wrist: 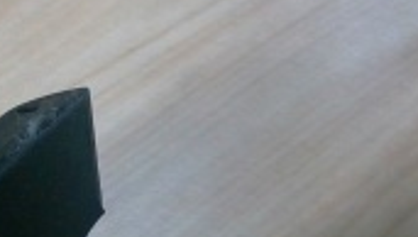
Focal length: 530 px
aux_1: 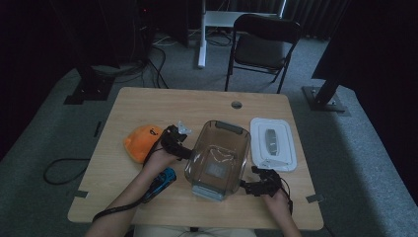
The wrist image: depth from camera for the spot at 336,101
Looks like 16.0 cm.
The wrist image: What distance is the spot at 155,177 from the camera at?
Close to 16.3 cm.
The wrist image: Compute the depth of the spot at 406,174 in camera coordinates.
Around 14.7 cm.
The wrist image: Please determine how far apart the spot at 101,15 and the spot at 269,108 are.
Approximately 6.9 cm.
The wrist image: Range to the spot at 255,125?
Roughly 16.2 cm from the viewpoint.
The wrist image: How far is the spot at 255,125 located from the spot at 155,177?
The distance is about 3.4 cm.
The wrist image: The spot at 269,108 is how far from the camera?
It's about 16.3 cm away.
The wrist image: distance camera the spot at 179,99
Looks like 17.1 cm.
